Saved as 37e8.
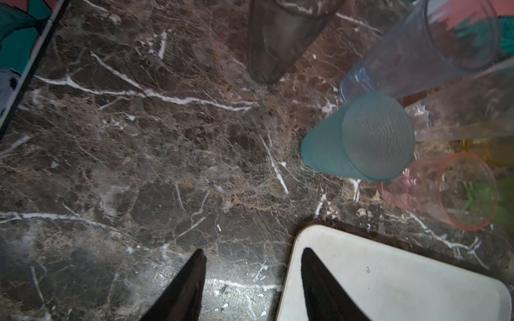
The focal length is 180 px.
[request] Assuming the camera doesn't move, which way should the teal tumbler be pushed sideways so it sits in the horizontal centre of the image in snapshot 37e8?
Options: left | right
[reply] left
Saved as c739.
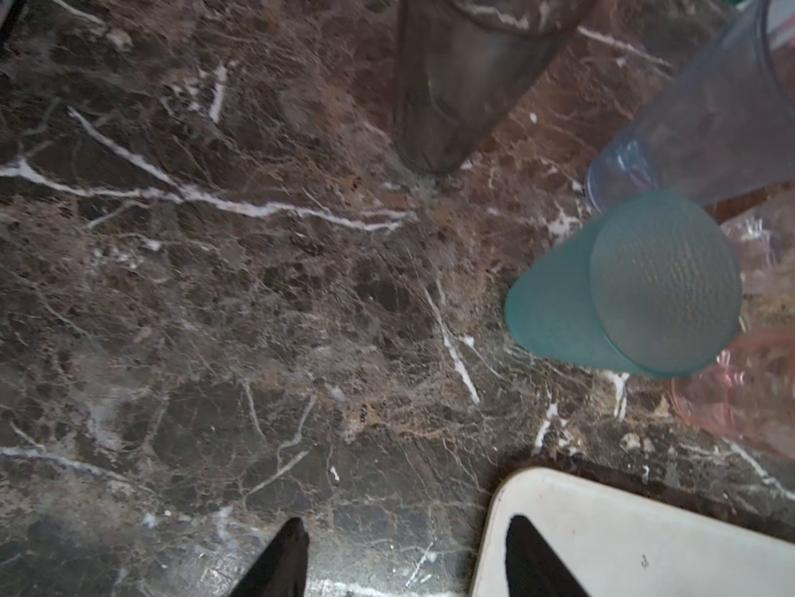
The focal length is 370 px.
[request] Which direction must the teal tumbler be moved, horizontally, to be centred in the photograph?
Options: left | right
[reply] left
